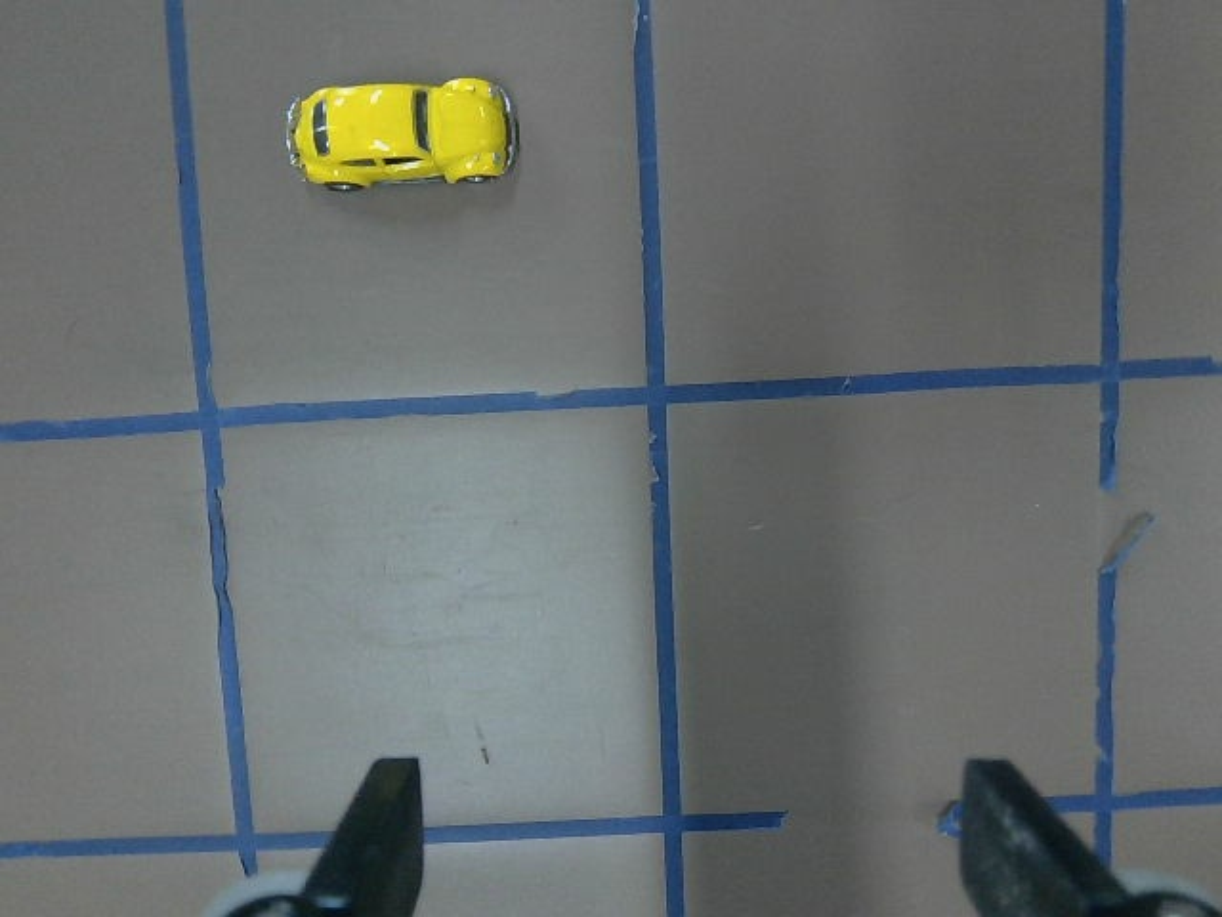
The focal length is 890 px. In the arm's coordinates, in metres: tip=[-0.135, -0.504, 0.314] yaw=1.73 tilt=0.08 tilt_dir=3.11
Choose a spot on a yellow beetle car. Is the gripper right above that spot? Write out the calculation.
Yellow beetle car: at (354, 138)
Spot straight below the gripper: (636, 546)
Gap right in the image ≈ -0.131 m
Gap up in the image ≈ 0.205 m
Image right, in the arm's axes = (cos(yaw), sin(yaw)) = (cos(1.73), sin(1.73)) = (-0.159, 0.987)
Image up, in the arm's axes = (-sin(yaw), cos(yaw)) = (-0.987, -0.159)
Move = gap right × image right + gap up × image up = -0.131 × (-0.159, 0.987) + 0.205 × (-0.987, -0.159) = (-0.182, -0.162) m
Target = tip + move = (-0.135, -0.504) + (-0.182, -0.162) = (-0.317, -0.666) m
Distance to move = √((-0.182)² + (-0.162)²) = 0.244 m
Lined up (within 0.02 m)? 0.244 ≥ 0.02, so no
